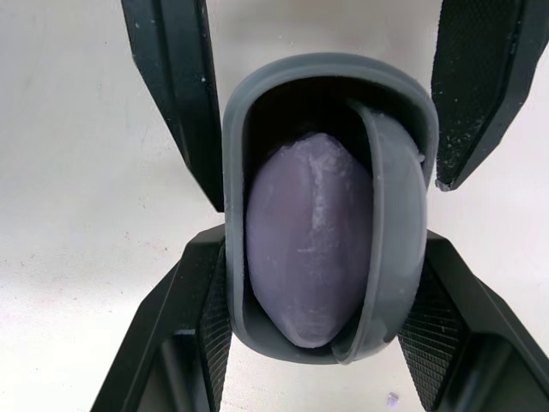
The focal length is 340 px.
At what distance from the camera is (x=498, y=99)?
7.3cm

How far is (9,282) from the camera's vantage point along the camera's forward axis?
0.424 ft

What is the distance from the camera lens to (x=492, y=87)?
7.3 centimetres

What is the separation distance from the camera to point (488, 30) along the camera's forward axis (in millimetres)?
72

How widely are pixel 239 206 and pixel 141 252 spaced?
0.269 ft

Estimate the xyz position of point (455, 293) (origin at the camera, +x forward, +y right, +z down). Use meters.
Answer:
(0.060, 0.033, 0.016)

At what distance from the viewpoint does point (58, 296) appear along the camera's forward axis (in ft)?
0.43

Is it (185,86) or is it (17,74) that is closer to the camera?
(185,86)

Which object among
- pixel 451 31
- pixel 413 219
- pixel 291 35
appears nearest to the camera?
pixel 413 219

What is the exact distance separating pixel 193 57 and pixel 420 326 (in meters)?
0.07

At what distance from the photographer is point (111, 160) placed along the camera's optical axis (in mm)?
127

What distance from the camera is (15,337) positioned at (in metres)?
0.13

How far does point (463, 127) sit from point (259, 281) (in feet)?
0.20

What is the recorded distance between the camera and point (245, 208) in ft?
0.23

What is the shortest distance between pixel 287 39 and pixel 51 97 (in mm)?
92

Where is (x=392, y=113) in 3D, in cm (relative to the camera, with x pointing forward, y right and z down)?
(7.1, 2.5, -2.0)

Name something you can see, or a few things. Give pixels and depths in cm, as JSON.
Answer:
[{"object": "purple soap", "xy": [301, 240], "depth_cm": 5.7}]
